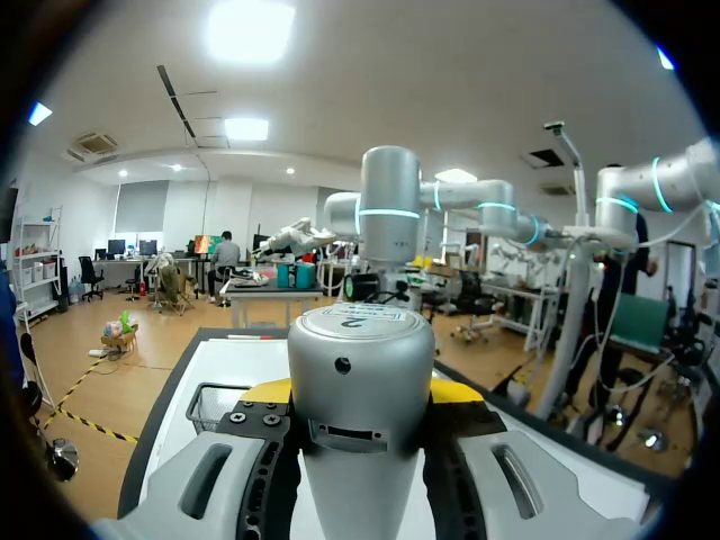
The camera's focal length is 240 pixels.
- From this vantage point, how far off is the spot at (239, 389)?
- roughly 25 cm
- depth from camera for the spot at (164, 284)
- roughly 258 cm
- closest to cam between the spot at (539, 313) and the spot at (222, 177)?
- the spot at (539, 313)
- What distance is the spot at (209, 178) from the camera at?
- roughly 391 cm
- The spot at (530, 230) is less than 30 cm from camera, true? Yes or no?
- no
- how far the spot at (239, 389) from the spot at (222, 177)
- roughly 516 cm
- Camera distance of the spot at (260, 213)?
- roughly 442 cm
